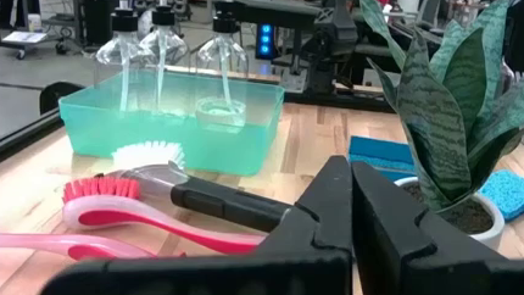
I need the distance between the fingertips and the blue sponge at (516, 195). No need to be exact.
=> 18 inches
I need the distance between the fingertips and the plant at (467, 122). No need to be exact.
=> 9 inches
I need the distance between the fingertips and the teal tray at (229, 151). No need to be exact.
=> 15 inches
